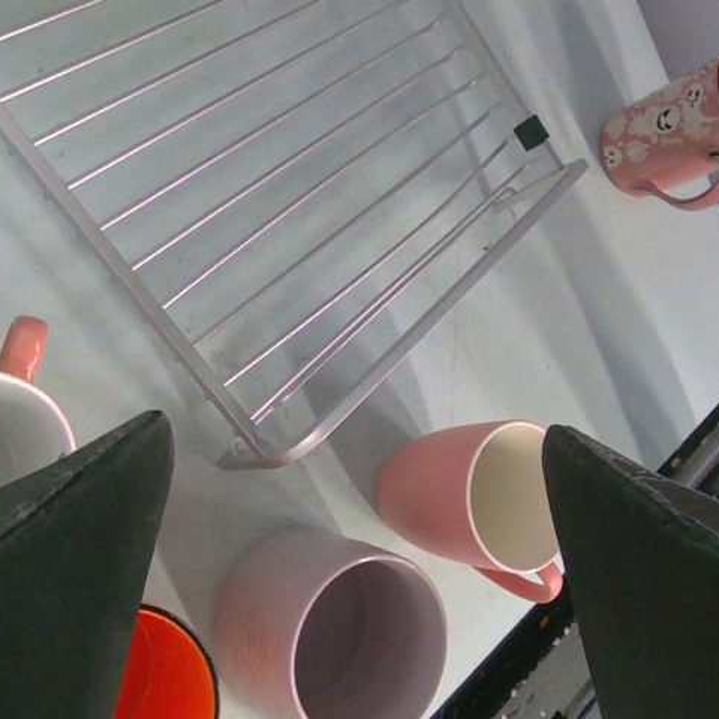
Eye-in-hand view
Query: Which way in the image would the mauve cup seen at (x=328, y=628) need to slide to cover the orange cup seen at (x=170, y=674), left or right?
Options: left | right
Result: left
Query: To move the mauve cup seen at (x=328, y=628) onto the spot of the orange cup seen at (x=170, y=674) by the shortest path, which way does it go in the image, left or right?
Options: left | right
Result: left
